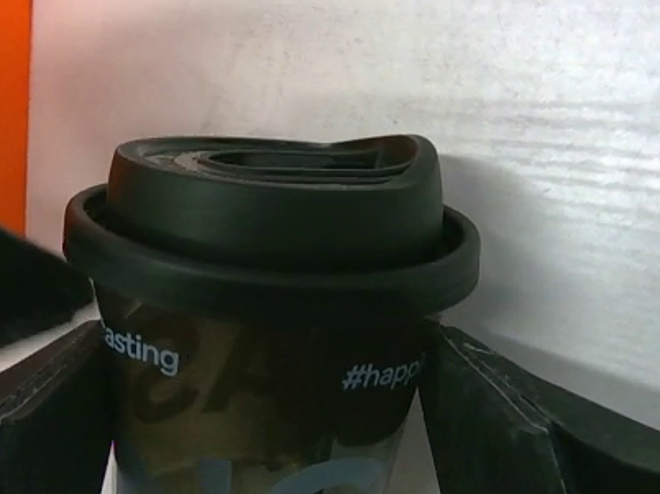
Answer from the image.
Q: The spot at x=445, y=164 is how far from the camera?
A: That's 17.1 centimeters.
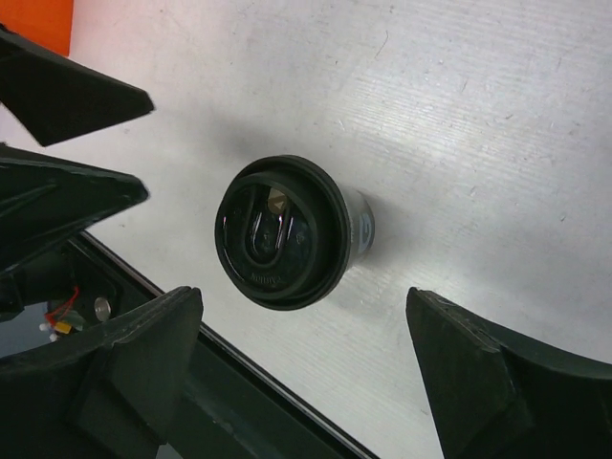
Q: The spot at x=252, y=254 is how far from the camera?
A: That's 21.6 centimeters.
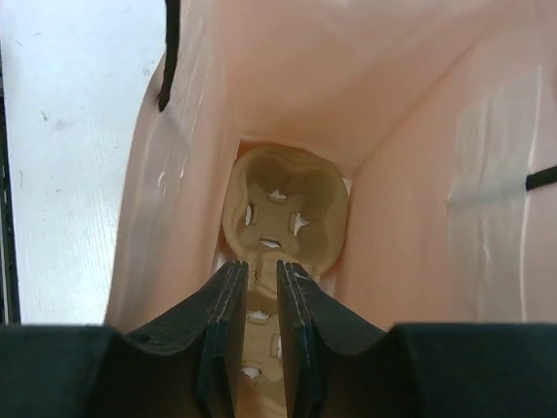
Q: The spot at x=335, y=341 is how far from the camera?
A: That's 7.3 centimeters.
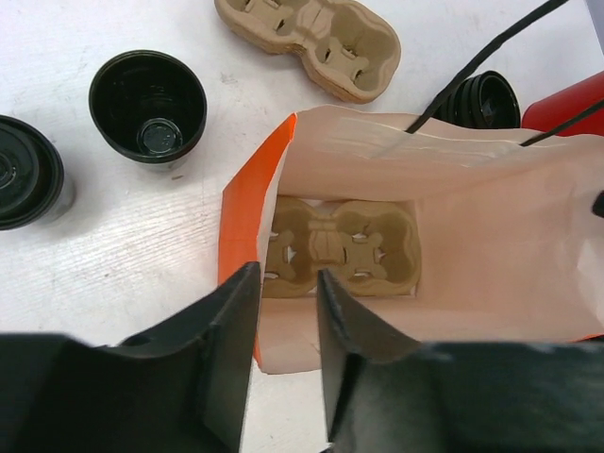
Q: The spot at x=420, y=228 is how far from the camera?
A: That's 41.2 centimeters.
